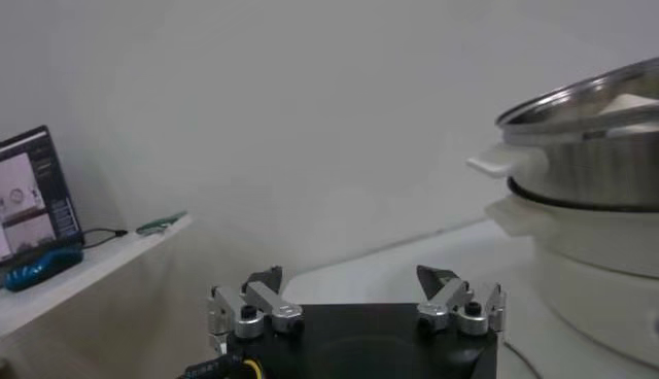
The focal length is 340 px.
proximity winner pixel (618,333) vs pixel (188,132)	pixel (618,333)
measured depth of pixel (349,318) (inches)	7
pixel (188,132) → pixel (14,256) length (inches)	18
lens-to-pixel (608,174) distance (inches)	10
